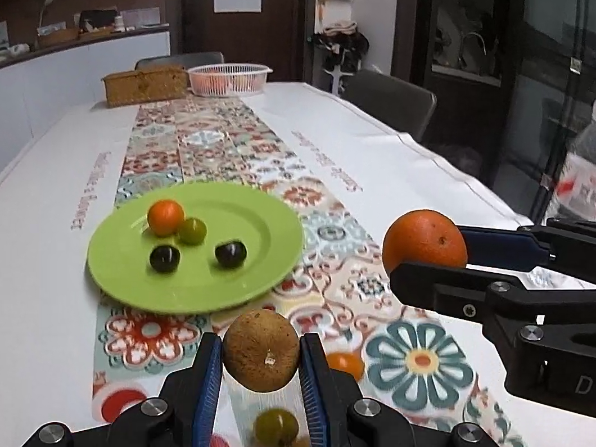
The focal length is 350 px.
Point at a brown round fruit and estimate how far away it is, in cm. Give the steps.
Pixel: (261, 360)
Endpoints: (261, 308), (261, 393)
Size in pixels = 393 − 308 = 85 px
Actual size ≈ 2.8 cm
Depth = focal length × actual size ÷ size in pixels = 350 × 2.8 ÷ 85 = 11.5 cm
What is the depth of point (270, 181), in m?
0.48
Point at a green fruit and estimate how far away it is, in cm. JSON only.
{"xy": [275, 427], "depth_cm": 18.1}
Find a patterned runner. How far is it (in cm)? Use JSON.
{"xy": [208, 138], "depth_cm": 63.3}
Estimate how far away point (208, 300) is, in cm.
26.8
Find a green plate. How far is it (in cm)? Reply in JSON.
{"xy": [264, 284], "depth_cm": 28.3}
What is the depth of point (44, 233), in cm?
37.6
